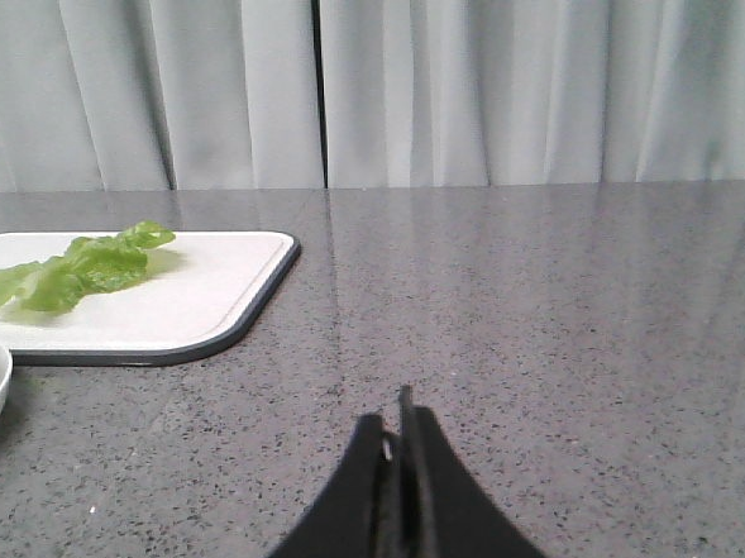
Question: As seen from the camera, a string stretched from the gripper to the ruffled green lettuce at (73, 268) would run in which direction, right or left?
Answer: Left

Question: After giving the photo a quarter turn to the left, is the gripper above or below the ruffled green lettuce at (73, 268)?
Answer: Above

